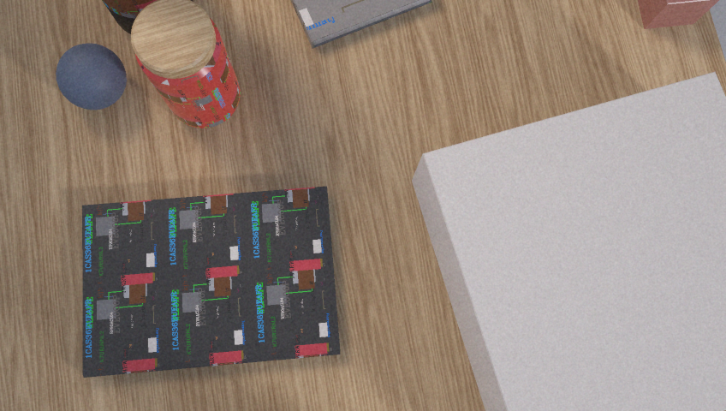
Input: Tell me which of the book at pixel <207, 281> and the jar at pixel <186, 62> is more distant from the lens.
Output: book
Input: Tell me which of the surface at <538, 111> and the surface at <639, 178> is more distant from the lens.
Output: surface at <538, 111>
Input: Tell me which of the surface at <716, 328> and the surface at <147, 217> is more distant from the lens.
Output: surface at <147, 217>
